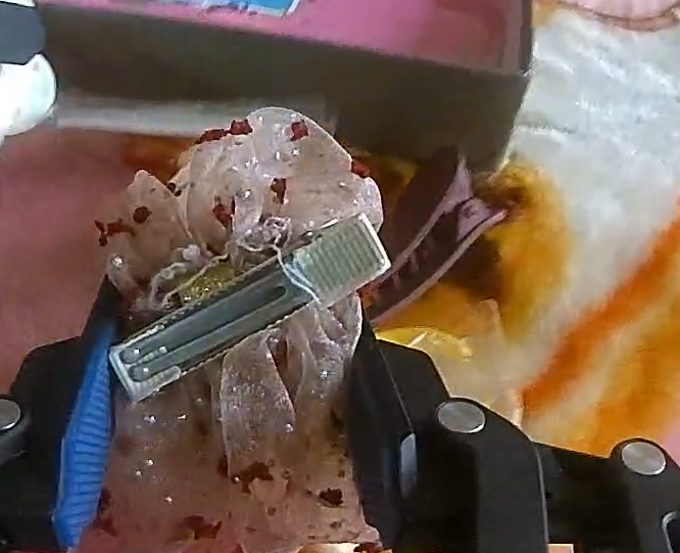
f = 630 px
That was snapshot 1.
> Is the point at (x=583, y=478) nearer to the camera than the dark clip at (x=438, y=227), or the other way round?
The point at (x=583, y=478).
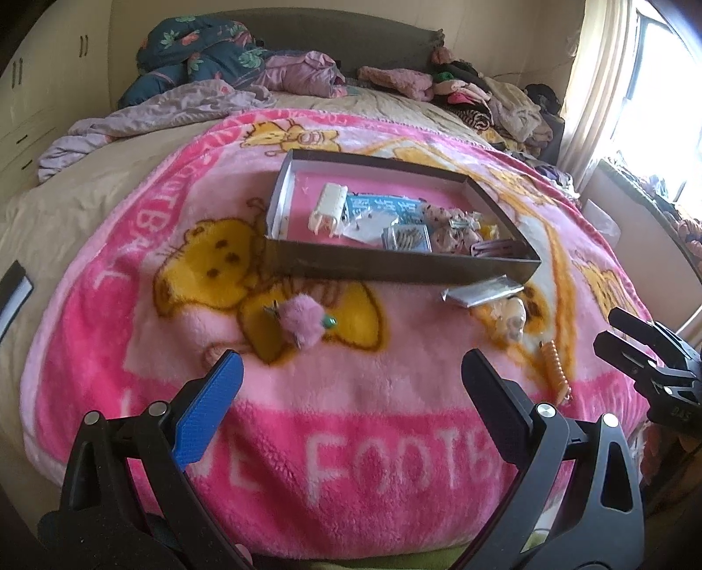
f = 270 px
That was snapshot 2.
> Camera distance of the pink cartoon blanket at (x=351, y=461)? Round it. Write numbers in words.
Six inches.
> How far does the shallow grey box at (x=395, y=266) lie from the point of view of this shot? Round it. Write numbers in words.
Nine inches.
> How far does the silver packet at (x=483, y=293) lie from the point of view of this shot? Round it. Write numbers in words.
Nine inches.
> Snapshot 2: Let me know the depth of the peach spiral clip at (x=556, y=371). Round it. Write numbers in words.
Eight inches.
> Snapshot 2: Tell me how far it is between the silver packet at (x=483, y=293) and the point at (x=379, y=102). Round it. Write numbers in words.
Forty-seven inches.
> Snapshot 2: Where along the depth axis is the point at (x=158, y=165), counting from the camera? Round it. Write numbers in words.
Fifteen inches.
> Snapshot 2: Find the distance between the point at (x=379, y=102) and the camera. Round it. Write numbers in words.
Forty-two inches.
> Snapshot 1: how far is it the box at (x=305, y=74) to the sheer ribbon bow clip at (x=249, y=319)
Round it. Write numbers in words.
Four inches.
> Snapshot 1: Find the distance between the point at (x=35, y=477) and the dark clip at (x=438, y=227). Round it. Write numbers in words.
Five inches.
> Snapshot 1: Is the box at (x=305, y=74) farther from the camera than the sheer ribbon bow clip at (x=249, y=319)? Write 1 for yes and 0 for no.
1
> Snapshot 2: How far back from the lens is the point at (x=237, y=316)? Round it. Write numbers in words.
Eight inches.
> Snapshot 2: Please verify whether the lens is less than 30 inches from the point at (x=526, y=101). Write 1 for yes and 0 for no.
0
